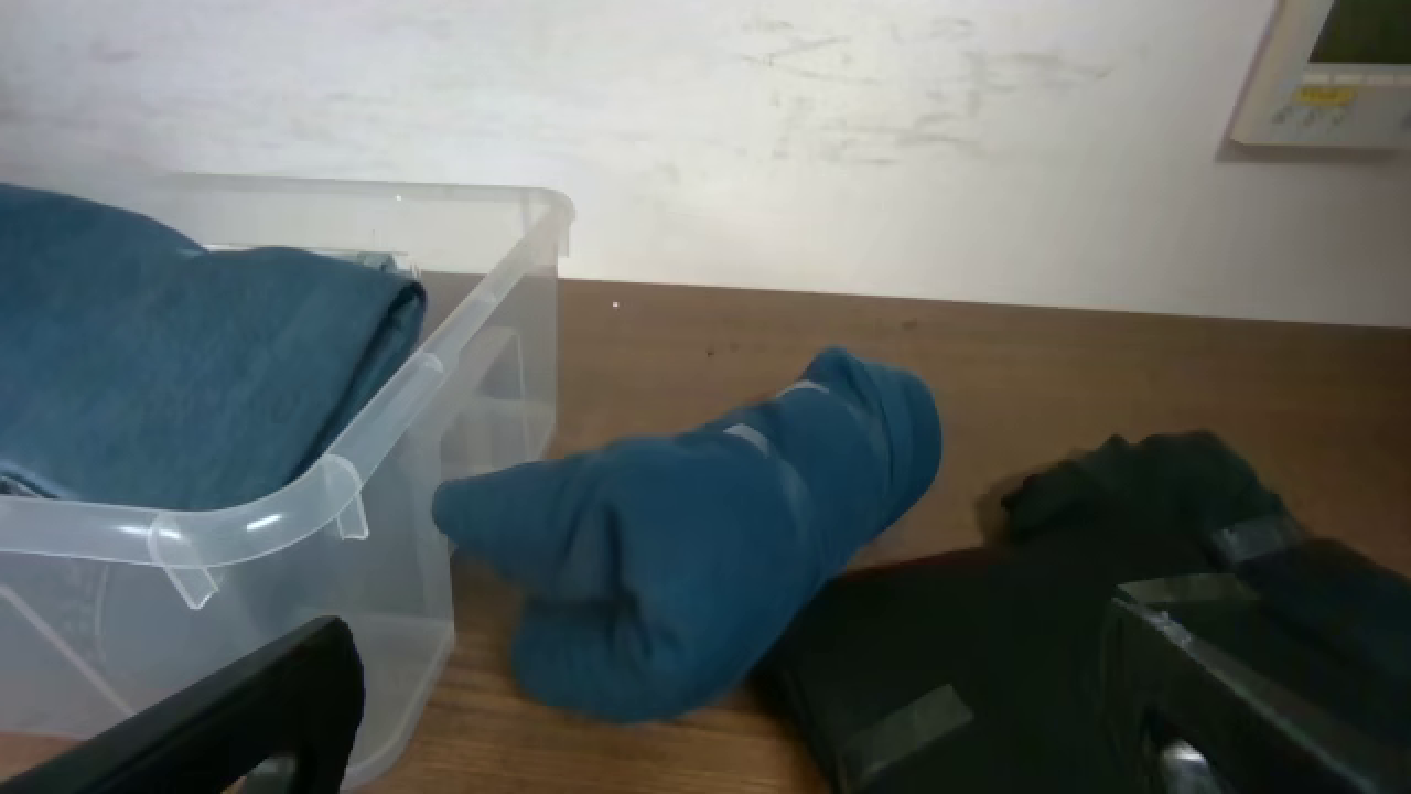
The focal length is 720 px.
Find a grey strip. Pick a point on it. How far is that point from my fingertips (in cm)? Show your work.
Where the fingertips would meet: pixel (697, 657), depth ≈ 9.5 cm
Grey strip: pixel (1193, 587), depth ≈ 26.3 cm
Ahead = object depth - fingertip depth = 26.3 - 9.5 = 16.8 cm
Right of the fingertips ≈ 18.4 cm
Down from the fingertips ≈ 3.7 cm
Total distance = √(ahead² + right² + down²) = √(16.8² + 18.4² + 3.7²) = 25.2 cm
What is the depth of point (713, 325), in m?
0.564
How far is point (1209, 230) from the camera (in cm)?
57.1
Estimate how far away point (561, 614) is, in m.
0.236
